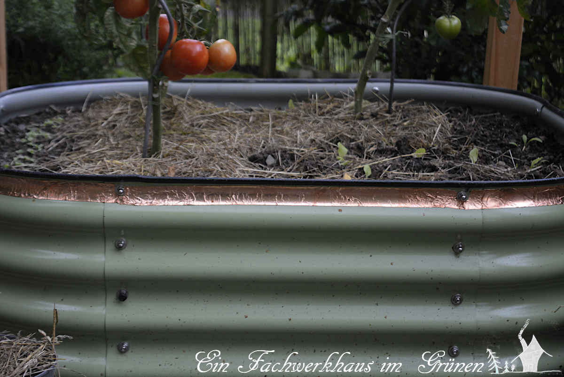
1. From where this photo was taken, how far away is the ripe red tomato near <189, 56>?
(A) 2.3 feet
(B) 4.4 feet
B
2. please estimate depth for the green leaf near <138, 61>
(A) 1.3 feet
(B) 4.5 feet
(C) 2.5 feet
B
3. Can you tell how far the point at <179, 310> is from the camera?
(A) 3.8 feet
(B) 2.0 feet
A
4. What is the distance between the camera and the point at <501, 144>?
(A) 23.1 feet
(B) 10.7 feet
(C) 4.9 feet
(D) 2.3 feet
C
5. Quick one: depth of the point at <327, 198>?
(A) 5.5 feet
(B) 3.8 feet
B
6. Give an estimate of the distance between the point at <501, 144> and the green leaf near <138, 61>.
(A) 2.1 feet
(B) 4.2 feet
A
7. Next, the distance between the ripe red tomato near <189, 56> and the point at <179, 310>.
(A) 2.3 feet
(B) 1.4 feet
B
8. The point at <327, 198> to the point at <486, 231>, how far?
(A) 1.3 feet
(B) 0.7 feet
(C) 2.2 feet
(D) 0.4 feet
B
